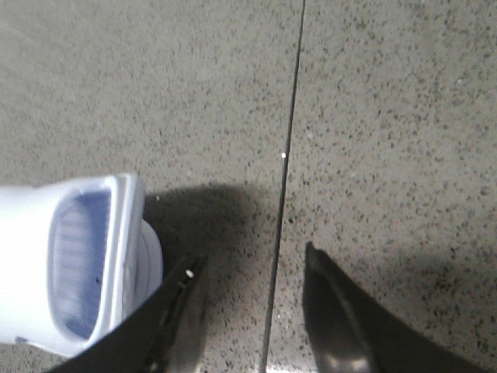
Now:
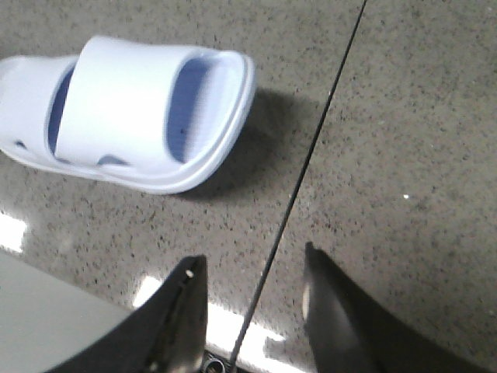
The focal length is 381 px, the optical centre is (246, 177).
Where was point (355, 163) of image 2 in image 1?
[335, 240]
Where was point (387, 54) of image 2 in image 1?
[339, 86]
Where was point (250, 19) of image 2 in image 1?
[189, 100]
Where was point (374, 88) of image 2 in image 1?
[334, 133]
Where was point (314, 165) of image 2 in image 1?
[286, 256]
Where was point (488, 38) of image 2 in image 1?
[462, 17]
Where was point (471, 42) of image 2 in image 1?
[441, 30]
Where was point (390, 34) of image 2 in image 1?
[337, 60]
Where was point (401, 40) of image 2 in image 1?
[351, 62]
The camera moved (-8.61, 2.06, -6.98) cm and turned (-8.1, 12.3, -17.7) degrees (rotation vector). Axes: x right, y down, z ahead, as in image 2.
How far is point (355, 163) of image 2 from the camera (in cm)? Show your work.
Match in image 1: (335, 240)
Lens distortion: small
Corrected for the turn = (335, 240) rotated by (8.1, -12.3, 17.7) degrees = (238, 196)
Disparity in x = 238 - 355 = -117 px
Pixels from centre = 238 - 246 = -8 px
Depth = (focal length * move right - pixels from centre * move ahead) / disparity = (381 * (-8.61) - (-8) * (-6.98)) / (-117) = (-3280.41 - 55.84) / (-117) = -3336.25 / (-117) = 28.5 cm
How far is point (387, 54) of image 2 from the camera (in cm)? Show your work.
Match in image 1: (339, 86)
Lens distortion: small
Corrected for the turn = (339, 86) rotated by (8.1, -12.3, 17.7) degrees = (290, 53)
Disparity in x = 290 - 387 = -97 px
Pixels from centre = 290 - 246 = 44 px
Depth = (focal length * move right - pixels from centre * move ahead) / disparity = (381 * (-8.61) - 44 * (-6.98)) / (-97) = (-3280.41 - (-307.12)) / (-97) = -2973.29 / (-97) = 30.7 cm
